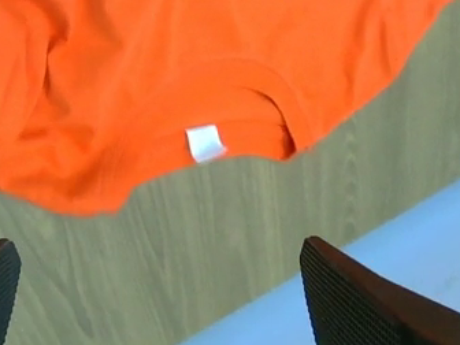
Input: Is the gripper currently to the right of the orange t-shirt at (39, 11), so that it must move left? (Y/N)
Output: Y
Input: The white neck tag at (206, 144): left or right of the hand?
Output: Right
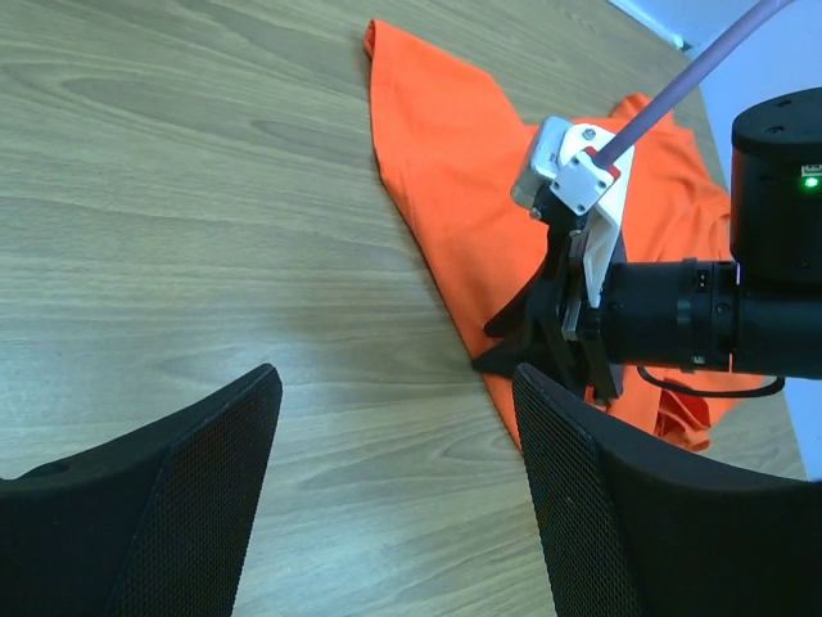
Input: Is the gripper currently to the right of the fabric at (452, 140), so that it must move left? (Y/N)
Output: N
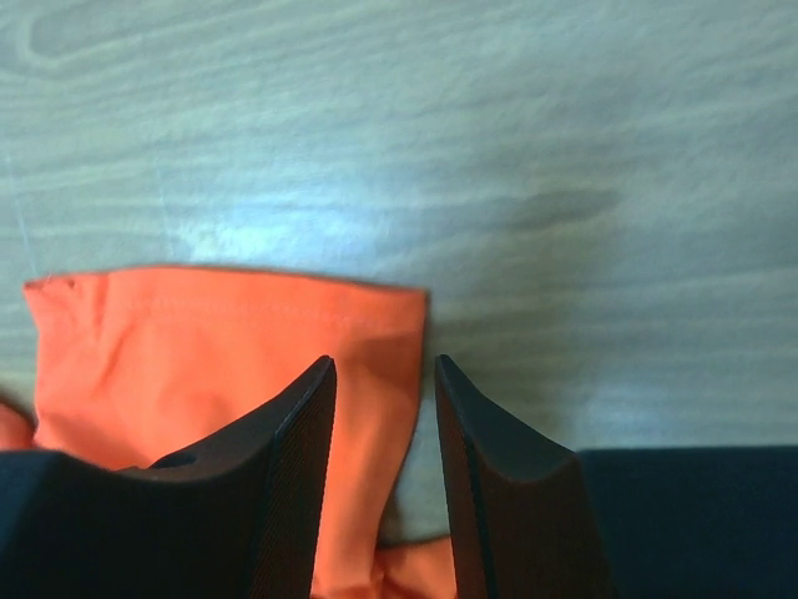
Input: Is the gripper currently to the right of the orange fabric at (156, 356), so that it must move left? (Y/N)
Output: Y
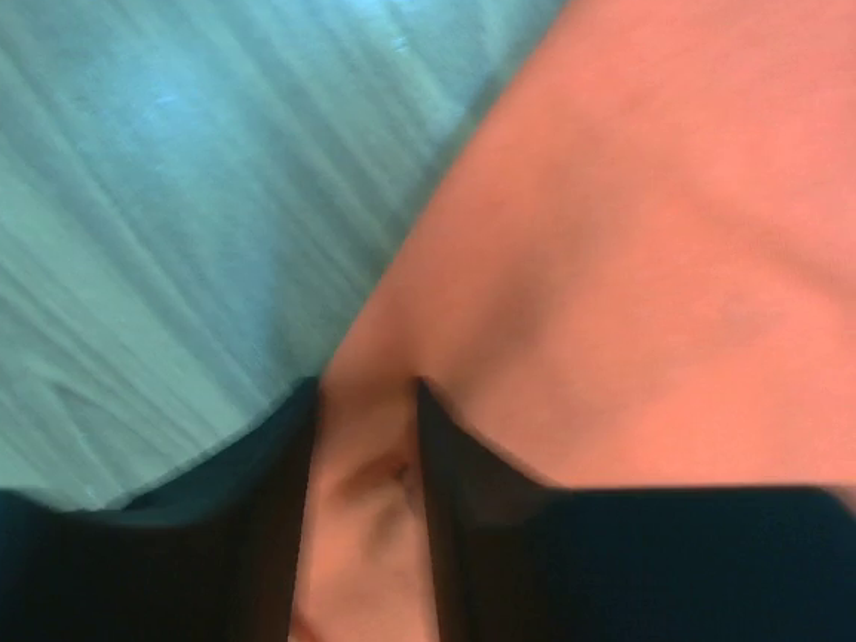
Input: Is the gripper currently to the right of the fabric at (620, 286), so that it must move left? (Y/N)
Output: N
